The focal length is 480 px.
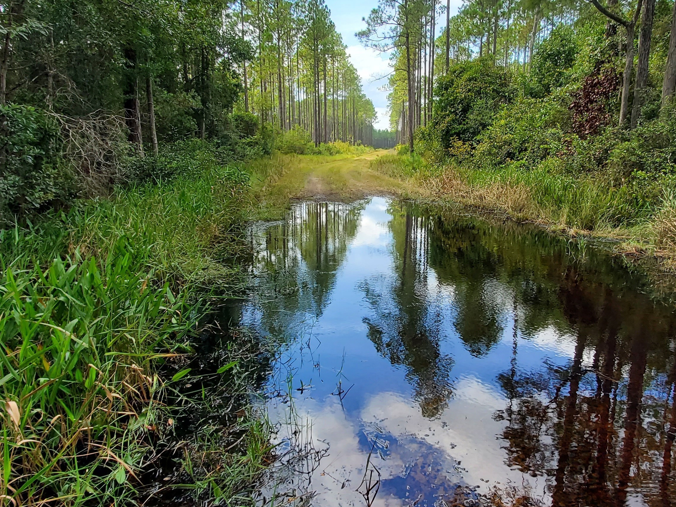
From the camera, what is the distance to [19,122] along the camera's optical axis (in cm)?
626

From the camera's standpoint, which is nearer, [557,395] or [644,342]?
[557,395]

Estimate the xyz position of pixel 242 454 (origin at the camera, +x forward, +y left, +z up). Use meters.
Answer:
(3.00, 0.57, -1.23)

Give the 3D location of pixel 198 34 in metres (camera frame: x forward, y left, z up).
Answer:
(10.52, 2.89, 4.63)

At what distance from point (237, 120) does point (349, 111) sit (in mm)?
42823

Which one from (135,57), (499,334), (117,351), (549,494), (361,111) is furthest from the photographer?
(361,111)

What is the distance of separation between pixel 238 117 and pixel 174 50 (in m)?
14.0

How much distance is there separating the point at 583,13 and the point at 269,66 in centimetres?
1975

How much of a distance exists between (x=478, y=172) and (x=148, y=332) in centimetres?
1222

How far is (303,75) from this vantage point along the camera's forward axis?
1446 inches

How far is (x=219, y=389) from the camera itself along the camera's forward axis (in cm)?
387

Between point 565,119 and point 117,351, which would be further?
point 565,119

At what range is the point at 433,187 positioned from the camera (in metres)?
15.8

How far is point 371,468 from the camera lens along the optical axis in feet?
9.42

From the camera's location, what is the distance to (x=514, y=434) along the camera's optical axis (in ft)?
10.2

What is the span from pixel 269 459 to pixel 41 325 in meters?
1.61

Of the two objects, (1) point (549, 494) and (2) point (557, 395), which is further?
(2) point (557, 395)

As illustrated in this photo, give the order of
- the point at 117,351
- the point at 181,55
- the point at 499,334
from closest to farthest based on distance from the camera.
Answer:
the point at 117,351
the point at 499,334
the point at 181,55

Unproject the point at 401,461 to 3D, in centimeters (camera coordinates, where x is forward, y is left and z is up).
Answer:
(291, -40, -127)

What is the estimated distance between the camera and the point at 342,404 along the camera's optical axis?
364cm

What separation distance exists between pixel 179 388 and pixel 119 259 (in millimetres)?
1387

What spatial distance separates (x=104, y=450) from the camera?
2.65 metres

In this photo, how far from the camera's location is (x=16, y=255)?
4.52 m
